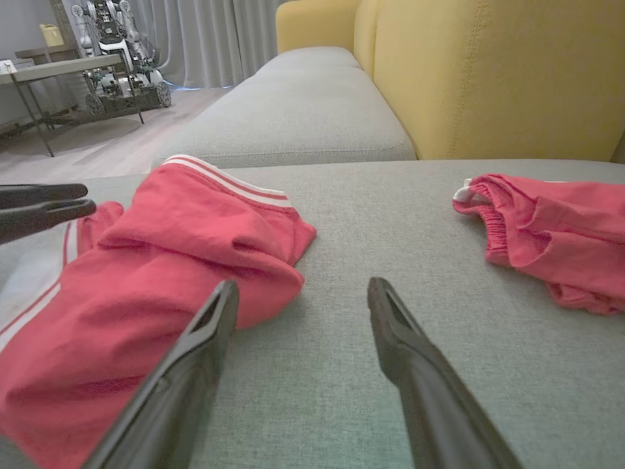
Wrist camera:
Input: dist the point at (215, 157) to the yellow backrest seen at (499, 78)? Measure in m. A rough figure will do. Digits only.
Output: 0.51
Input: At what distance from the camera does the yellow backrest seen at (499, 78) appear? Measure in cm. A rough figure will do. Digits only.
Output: 52
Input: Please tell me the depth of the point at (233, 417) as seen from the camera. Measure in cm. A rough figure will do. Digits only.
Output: 16
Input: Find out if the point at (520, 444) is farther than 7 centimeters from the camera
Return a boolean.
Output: true
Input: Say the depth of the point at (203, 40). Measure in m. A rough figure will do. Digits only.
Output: 3.47
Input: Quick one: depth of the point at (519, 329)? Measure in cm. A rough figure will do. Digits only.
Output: 20
